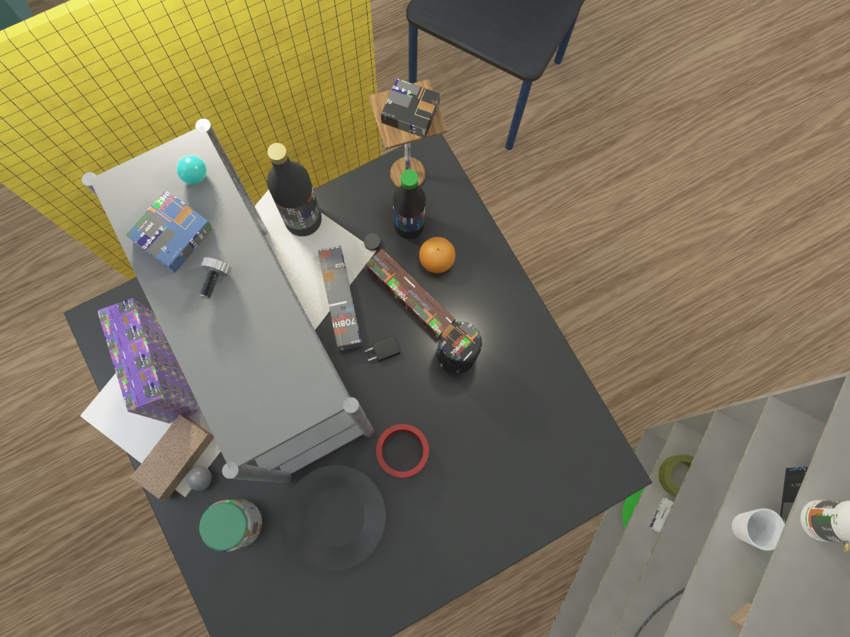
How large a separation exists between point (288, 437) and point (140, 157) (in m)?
0.451

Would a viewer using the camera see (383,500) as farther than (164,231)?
Yes

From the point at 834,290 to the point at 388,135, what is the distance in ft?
6.088

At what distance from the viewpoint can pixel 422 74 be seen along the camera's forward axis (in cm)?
258.4

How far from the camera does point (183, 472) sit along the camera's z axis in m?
1.334

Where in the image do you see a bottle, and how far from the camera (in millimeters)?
[409, 207], 1330 millimeters

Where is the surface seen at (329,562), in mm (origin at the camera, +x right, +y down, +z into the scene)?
(-171, 438, 1318)

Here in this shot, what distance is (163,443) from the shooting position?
1324 mm

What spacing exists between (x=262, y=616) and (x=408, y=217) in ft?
2.520

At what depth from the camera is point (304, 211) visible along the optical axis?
1.360 metres

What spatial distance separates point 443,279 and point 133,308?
1.899ft

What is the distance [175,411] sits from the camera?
4.285 ft

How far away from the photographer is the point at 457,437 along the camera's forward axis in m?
1.390

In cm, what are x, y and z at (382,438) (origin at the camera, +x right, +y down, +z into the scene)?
(-7.7, 21.9, 133.9)

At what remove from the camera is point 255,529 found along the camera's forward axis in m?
1.285

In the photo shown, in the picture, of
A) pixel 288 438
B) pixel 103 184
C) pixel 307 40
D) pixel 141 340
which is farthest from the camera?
pixel 307 40

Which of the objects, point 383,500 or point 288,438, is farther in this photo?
point 383,500

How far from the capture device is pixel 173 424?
133.2cm
